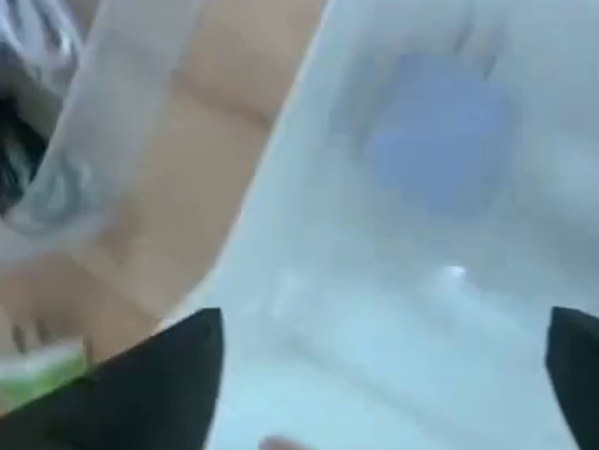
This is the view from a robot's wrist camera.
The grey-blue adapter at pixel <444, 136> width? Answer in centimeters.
I'd estimate 5.6 centimeters.
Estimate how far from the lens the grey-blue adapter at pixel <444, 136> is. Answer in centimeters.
I'd say 20.8 centimeters.
